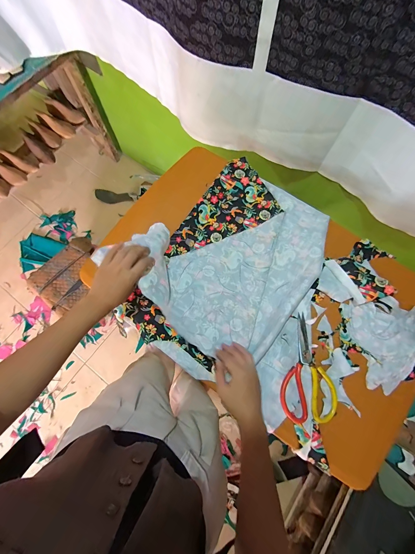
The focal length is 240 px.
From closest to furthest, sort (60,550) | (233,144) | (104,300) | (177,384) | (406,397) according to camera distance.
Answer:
1. (60,550)
2. (104,300)
3. (406,397)
4. (233,144)
5. (177,384)

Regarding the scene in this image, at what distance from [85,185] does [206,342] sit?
127.6 centimetres

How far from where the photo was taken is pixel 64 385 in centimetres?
112.9

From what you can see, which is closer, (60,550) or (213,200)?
(60,550)

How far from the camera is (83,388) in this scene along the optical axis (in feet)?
3.715

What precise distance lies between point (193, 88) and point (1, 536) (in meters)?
0.843

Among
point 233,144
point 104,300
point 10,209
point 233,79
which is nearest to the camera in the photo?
point 104,300

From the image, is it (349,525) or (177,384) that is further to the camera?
(177,384)

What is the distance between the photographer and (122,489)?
0.762ft

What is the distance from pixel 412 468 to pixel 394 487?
5.9 cm

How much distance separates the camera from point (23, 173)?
1.157m

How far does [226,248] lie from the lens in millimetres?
569

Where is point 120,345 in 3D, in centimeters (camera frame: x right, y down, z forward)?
(-43.1, 33.7, 117.5)

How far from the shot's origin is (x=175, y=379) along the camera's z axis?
110.3 cm

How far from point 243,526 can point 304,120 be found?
792mm

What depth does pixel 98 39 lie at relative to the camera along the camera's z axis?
80.0 cm

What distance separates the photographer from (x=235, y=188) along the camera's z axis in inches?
23.94

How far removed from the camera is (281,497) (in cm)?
96.6

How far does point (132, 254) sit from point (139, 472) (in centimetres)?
31.2

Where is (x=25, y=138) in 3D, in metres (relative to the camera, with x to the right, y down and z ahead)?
(-0.901, -0.684, 1.175)

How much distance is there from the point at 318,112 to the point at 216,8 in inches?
11.53

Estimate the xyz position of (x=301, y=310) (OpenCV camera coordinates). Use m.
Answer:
(0.208, 0.075, 0.529)

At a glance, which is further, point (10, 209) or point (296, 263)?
point (10, 209)
